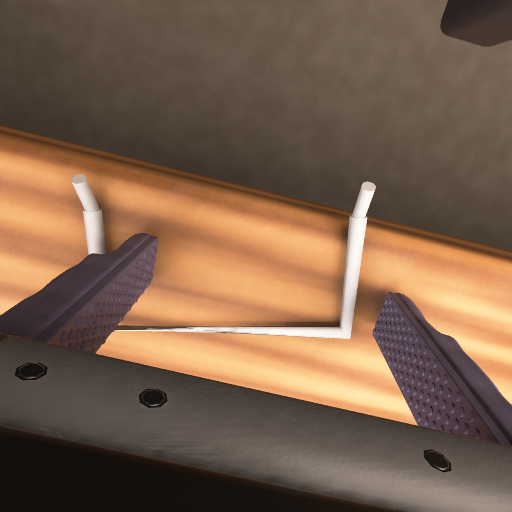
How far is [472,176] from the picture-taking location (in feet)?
2.976

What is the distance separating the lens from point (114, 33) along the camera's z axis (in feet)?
2.641

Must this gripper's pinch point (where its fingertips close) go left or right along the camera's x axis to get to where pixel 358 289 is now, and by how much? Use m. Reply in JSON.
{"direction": "right", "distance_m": 0.045}

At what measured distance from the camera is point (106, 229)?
0.180 m

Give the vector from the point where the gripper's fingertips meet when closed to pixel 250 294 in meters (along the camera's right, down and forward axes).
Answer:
(-0.009, 0.004, 0.007)

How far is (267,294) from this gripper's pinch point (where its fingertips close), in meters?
0.008

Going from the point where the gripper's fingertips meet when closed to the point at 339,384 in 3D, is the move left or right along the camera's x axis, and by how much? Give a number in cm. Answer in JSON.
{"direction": "right", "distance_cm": 3.9}

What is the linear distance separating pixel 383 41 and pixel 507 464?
91.7 centimetres

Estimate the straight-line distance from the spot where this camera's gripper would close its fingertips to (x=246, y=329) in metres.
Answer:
0.026

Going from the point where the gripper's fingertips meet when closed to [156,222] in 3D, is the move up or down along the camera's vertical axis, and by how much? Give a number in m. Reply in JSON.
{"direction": "up", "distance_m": 0.030}

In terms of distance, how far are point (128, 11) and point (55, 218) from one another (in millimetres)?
800

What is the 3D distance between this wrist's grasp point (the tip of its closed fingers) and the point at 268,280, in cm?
0.5

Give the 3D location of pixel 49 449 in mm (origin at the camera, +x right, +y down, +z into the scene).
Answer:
(-27, 26, 51)

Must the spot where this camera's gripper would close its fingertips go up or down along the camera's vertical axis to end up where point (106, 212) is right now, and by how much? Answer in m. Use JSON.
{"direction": "up", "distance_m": 0.035}

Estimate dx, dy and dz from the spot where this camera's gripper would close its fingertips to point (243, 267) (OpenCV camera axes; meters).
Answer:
(-0.012, -0.009, 0.002)

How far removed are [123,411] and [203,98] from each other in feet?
2.869

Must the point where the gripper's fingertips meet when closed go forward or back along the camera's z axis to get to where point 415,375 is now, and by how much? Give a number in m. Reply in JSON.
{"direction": "back", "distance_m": 0.045}

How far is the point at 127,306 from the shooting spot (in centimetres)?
15.1

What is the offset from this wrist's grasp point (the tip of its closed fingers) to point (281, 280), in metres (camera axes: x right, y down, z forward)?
(0.006, -0.003, 0.004)

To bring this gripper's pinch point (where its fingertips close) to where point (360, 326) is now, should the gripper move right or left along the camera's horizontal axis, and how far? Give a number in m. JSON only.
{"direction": "right", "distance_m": 0.048}
